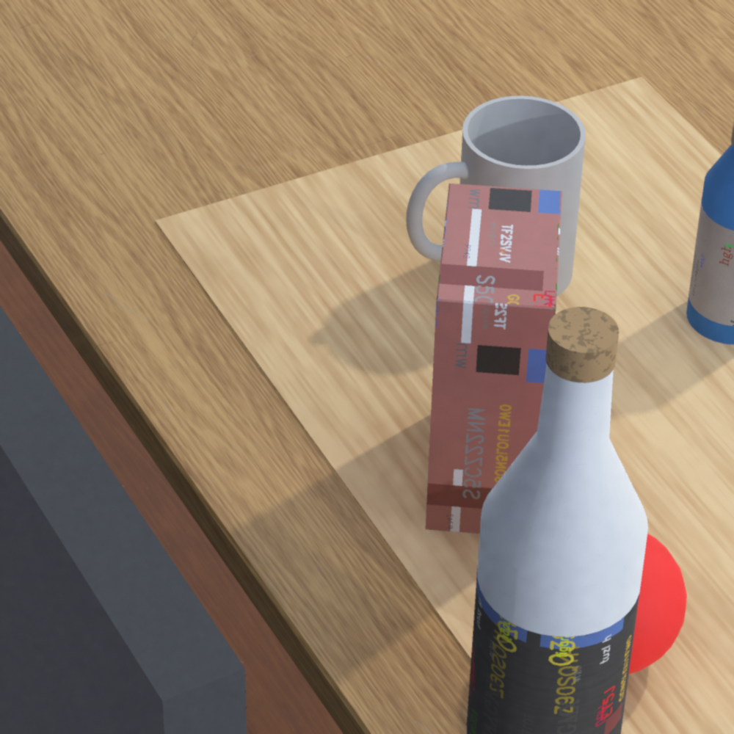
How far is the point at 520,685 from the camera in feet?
3.75

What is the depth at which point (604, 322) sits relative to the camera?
1048 mm

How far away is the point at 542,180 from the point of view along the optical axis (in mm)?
1459

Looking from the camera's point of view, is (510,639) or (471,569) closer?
(510,639)

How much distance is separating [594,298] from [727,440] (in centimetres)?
14.5

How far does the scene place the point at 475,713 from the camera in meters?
1.19

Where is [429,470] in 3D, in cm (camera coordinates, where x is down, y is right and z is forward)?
(5.7, 3.4, 134.5)

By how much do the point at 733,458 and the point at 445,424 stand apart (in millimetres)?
200

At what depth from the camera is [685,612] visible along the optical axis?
127.7cm

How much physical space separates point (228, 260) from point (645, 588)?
417 millimetres

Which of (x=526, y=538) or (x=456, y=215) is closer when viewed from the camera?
(x=526, y=538)

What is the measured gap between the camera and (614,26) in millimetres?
1759

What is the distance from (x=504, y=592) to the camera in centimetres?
111.3

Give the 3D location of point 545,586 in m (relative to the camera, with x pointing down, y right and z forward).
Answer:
(0.098, 0.080, 1.096)

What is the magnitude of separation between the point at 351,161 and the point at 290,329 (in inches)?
6.99

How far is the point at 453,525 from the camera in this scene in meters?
1.37

